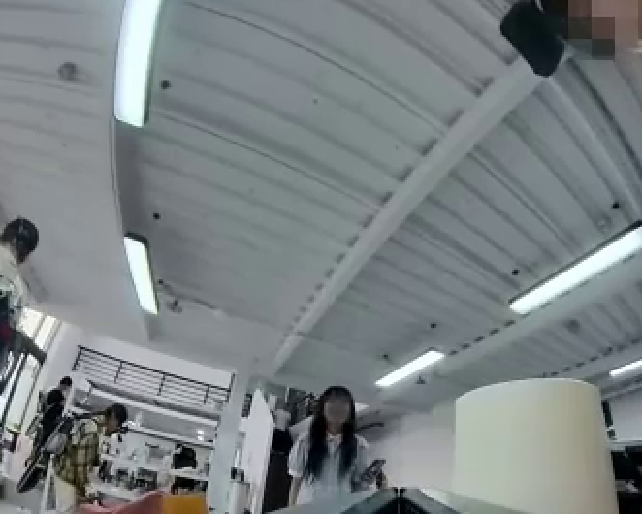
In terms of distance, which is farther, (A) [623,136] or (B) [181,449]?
(B) [181,449]

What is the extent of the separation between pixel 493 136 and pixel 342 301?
214.3cm

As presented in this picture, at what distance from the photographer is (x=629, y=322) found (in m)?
2.363

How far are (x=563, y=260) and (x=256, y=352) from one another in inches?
165.89

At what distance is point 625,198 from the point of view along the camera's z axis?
1556 mm

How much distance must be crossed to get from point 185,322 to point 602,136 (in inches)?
188.56

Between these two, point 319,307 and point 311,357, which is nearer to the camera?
point 319,307

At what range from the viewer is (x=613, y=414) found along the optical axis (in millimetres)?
3249

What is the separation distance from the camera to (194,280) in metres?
3.291

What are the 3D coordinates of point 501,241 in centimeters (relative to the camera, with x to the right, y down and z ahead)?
(146.1, -20.1, 217.5)

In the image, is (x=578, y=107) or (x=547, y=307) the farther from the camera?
(x=547, y=307)

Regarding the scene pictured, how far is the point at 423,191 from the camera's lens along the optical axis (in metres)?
1.846

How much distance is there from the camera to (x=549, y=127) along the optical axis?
1497mm

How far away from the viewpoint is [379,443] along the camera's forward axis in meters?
5.480

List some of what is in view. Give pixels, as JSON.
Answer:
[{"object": "cup", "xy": [536, 447]}]

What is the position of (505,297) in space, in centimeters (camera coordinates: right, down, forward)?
(188.5, 33.8, 262.9)

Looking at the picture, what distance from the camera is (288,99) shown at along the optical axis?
5.996 feet

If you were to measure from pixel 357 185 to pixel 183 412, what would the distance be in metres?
3.741
